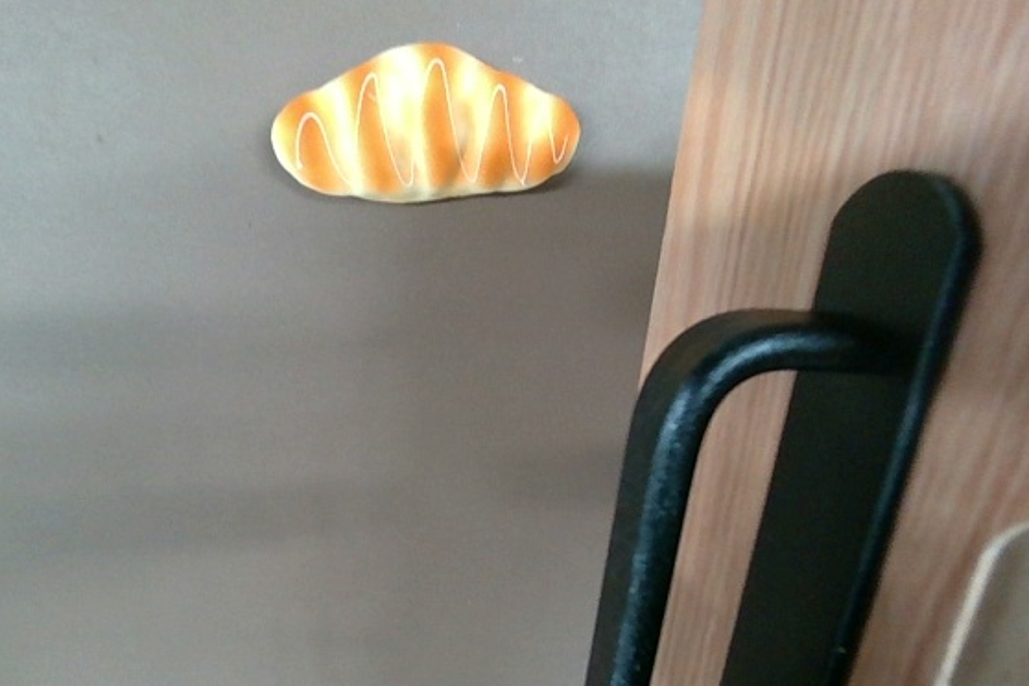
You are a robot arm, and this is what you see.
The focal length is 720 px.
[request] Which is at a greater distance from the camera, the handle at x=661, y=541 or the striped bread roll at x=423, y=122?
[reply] the striped bread roll
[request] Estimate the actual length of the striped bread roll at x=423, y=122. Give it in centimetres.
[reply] 13.3cm
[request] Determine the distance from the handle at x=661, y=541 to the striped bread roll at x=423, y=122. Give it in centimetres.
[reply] 24.4cm
